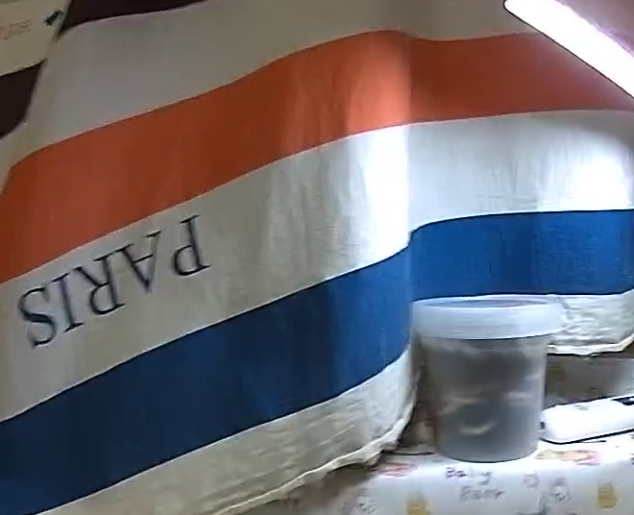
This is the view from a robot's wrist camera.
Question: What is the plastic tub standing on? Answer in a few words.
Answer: a white surface with printed pictures

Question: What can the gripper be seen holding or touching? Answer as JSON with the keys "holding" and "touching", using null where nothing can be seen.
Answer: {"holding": null, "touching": null}

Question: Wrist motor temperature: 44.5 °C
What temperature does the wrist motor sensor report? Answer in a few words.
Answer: 44.5 °C

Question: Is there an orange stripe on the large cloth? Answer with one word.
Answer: Yes

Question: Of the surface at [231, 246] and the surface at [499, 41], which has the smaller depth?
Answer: the surface at [231, 246]

